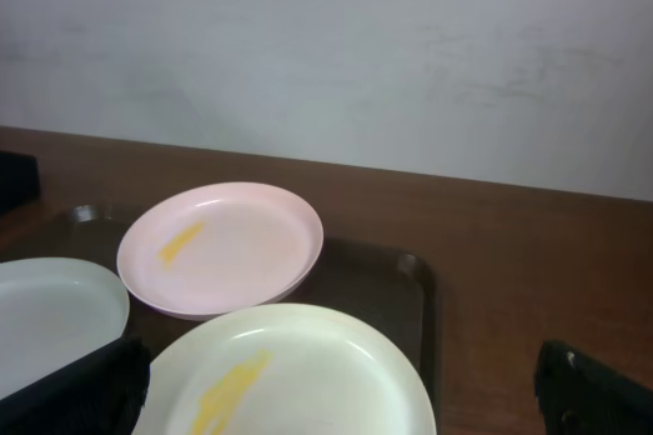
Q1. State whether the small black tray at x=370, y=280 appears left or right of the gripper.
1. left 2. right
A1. 2

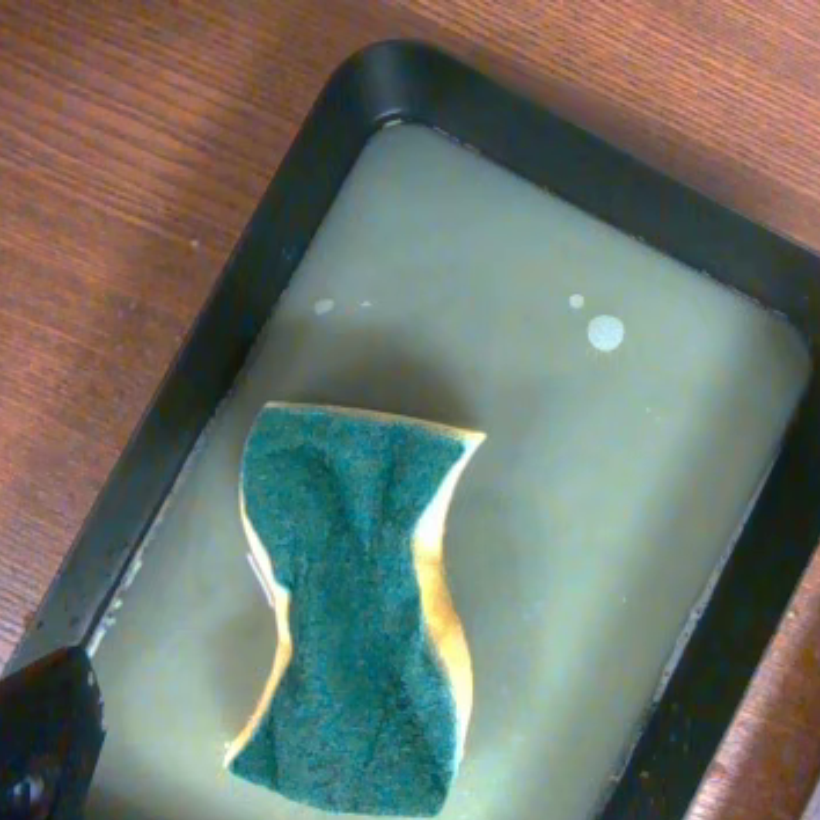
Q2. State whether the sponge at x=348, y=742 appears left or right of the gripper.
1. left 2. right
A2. 1

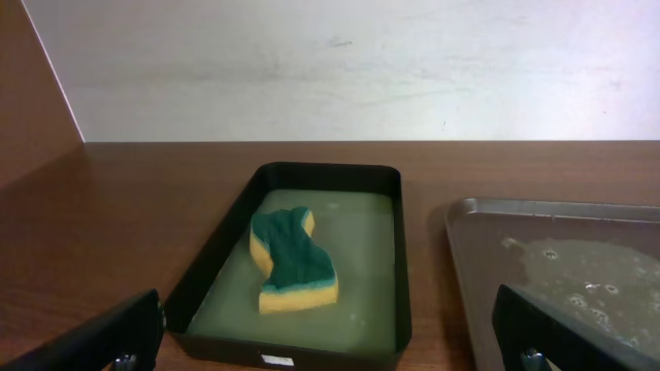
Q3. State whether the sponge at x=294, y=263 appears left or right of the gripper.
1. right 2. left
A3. 2

